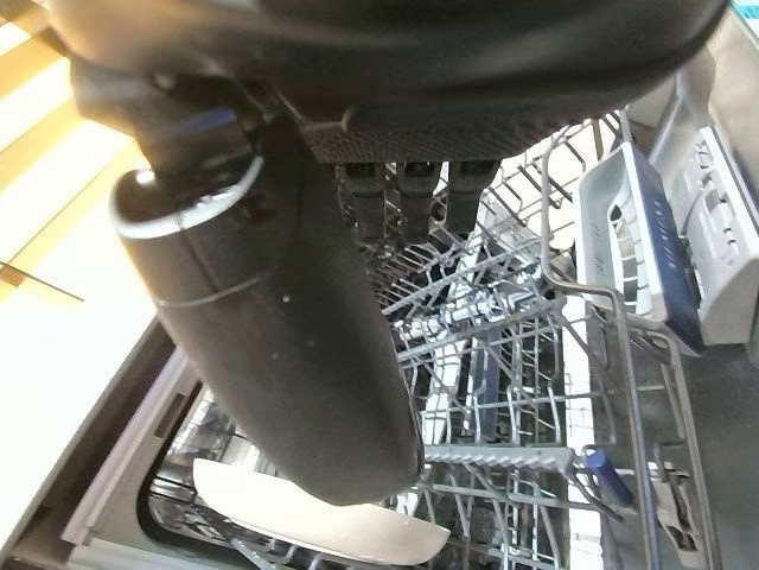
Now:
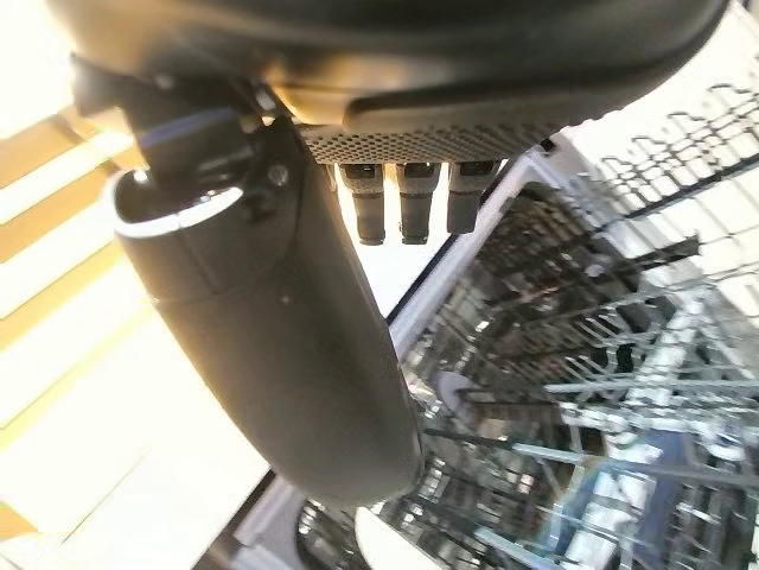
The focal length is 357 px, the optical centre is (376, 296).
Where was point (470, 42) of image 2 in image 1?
on the gripper
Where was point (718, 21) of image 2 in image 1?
on the gripper
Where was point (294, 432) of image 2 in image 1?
on the gripper
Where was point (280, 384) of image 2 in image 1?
on the gripper
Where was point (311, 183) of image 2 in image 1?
on the gripper
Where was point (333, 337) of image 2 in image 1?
on the gripper
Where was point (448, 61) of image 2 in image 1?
on the gripper
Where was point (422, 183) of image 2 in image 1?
on the gripper
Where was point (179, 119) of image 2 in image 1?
on the gripper
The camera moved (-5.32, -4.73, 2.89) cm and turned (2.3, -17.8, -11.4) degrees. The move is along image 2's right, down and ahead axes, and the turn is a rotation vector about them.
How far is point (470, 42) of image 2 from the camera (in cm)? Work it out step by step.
Same point in image 1: it moves with the camera, so can't triangulate
Depth ≈ 4.1 cm
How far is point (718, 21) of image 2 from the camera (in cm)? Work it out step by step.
Same point in image 1: it moves with the camera, so can't triangulate
Depth ≈ 4.6 cm
